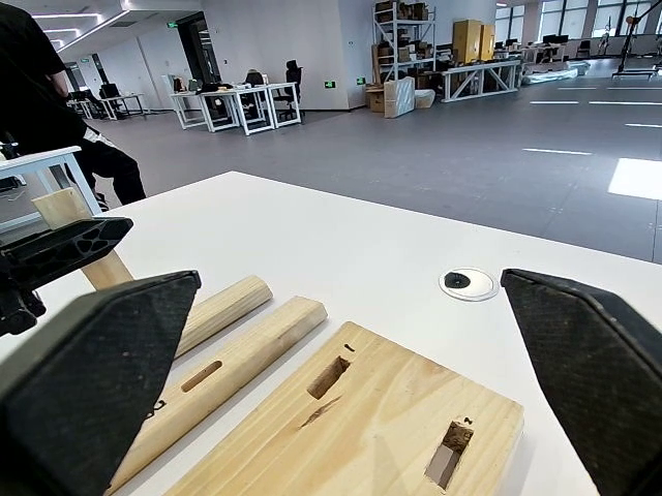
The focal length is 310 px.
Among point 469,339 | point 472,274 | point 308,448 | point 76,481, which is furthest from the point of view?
point 472,274

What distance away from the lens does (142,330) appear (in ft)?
0.229

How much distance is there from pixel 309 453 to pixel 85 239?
8.18 inches

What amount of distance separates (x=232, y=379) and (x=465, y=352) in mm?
185

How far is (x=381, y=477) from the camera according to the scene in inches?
6.38

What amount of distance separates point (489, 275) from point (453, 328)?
0.299ft

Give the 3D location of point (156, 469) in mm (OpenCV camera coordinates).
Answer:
(-122, 136, 206)

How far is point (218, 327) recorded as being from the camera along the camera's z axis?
1.003ft

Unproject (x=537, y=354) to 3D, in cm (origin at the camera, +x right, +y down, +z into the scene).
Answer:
(4.9, 2.3, 8.0)

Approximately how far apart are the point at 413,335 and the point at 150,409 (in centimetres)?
23.3

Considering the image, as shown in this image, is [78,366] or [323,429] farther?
[323,429]

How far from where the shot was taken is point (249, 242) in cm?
47.6

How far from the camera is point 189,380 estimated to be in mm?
239

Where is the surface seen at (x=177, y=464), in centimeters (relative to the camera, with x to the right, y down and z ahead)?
(-11.0, 13.3, 20.7)

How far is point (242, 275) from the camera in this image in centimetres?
39.8

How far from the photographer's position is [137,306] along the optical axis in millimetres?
68

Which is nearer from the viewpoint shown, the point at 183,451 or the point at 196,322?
the point at 183,451

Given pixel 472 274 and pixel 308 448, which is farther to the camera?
pixel 472 274

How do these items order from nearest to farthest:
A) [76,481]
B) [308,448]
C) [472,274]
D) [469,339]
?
1. [76,481]
2. [308,448]
3. [469,339]
4. [472,274]

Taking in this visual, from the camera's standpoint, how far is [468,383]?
7.89 inches

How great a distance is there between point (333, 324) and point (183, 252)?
11.76 inches

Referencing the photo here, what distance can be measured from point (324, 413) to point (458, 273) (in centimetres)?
21.9

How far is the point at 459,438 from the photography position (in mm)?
181
